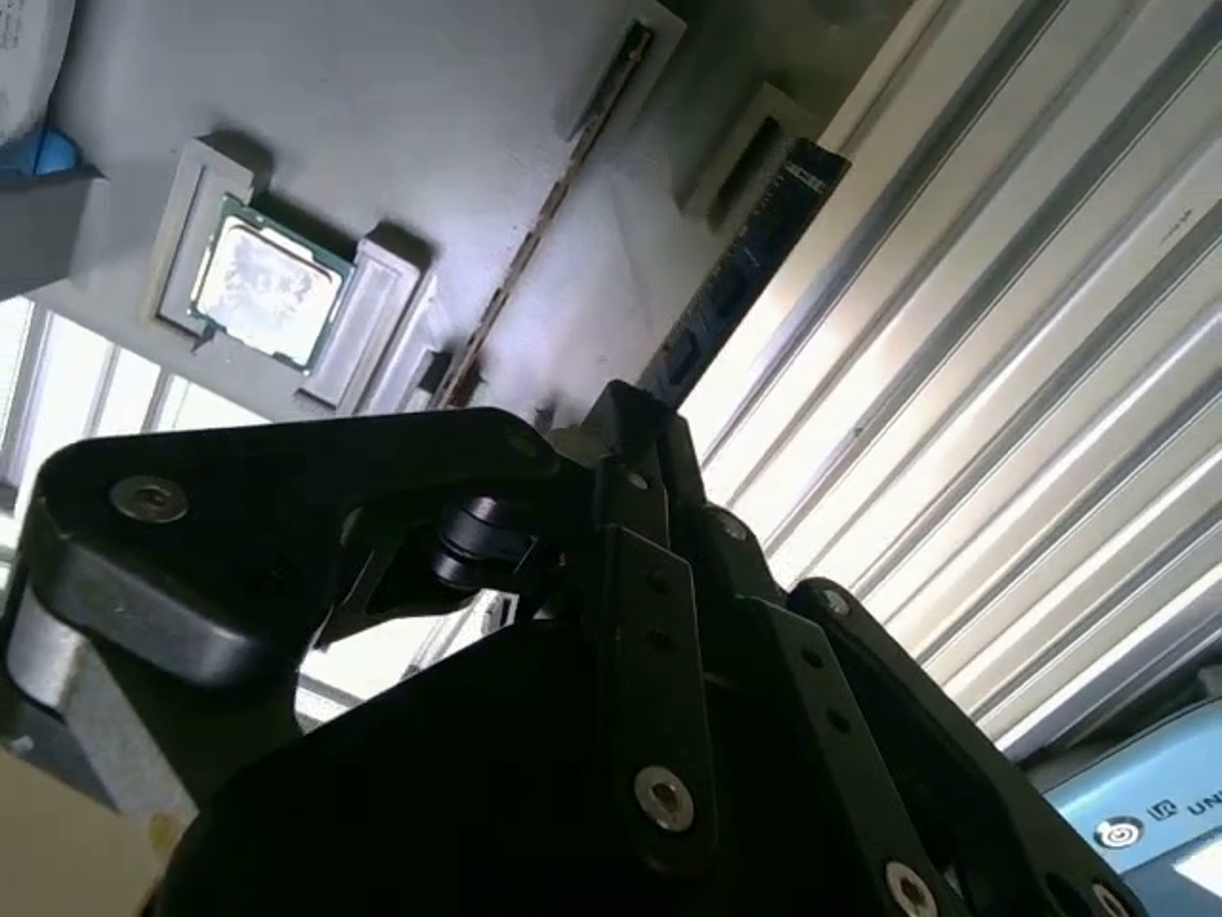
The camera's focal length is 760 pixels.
the ram @ <755, 251> longest visible dimension: 5.5 centimeters
